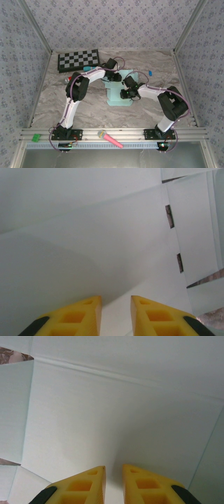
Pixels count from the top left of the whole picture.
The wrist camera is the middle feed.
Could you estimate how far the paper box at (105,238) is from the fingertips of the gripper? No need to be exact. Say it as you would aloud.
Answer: Two inches
